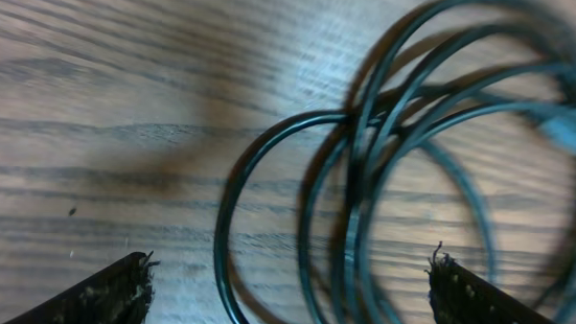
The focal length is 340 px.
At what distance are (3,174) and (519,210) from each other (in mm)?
197

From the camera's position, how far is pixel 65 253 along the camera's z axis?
0.403 ft

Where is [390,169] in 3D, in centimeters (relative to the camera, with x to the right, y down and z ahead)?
(3.9, 0.3, 12.9)

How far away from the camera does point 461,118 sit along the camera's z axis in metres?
0.13

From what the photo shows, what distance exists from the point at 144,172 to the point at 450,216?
4.74 inches

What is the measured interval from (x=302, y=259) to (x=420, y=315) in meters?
0.06

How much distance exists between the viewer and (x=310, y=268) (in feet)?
0.44

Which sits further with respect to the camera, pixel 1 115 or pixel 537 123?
pixel 537 123

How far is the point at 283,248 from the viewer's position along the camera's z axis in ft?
0.43

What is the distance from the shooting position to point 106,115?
116mm

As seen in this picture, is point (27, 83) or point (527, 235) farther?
point (527, 235)

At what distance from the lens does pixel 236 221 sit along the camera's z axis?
12.8 cm

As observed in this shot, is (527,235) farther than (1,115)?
Yes

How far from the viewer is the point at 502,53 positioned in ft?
0.42

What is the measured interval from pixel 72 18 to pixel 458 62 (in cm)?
13.7

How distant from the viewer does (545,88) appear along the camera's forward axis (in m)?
0.13

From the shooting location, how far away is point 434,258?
0.464 ft

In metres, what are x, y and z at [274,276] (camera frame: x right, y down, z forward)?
(-0.005, 0.045, 0.134)

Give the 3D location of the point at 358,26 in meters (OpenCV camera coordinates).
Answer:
(0.025, -0.049, 0.121)

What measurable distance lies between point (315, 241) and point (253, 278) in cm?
2.8

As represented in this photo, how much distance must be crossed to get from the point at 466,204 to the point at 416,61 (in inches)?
2.47
